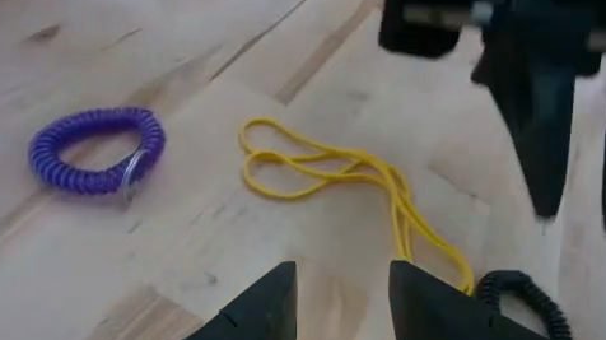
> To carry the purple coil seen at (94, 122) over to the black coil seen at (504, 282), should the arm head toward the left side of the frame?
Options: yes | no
no
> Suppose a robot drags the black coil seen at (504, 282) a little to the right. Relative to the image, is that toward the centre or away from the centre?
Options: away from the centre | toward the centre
away from the centre
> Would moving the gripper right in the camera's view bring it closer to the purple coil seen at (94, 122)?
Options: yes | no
no
